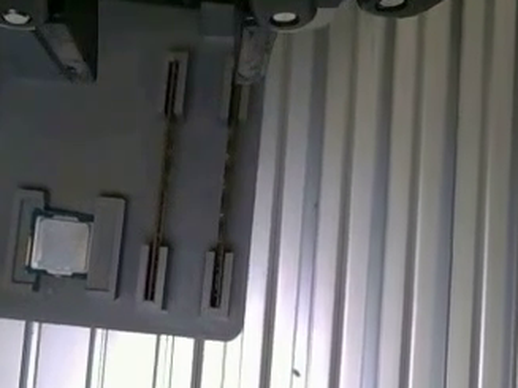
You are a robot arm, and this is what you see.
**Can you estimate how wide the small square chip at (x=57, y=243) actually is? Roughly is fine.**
About 3 cm.

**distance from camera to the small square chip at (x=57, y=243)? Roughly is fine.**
About 35 cm.

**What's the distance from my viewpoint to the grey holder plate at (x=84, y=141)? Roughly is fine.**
About 37 cm.

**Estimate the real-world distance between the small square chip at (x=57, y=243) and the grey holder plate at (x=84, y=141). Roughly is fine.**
About 6 cm.

